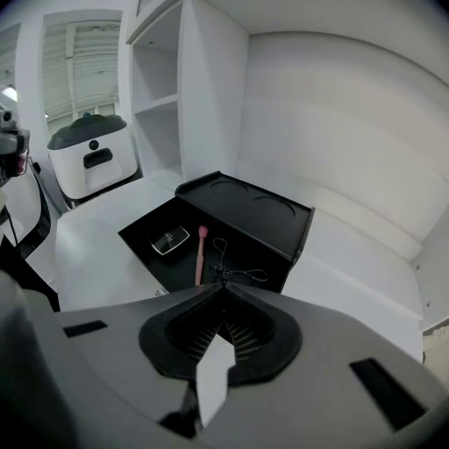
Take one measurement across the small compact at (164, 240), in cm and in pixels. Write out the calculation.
Real size ≈ 6.9 cm
Endpoints: (152, 247), (187, 230)
Size in the image = √((187 - 152)² + (247 - 230)²) = 39 px
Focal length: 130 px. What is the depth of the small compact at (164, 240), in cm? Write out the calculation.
Depth = focal length × real size / size in the image = 130 × 6.9 / 39 = 23.0 cm
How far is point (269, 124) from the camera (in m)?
0.332
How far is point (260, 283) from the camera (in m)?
0.190
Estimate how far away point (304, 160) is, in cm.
32.4
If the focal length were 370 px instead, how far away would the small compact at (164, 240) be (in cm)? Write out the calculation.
Depth = focal length × real size / size in the image = 370 × 6.9 / 39 = 65.5 cm
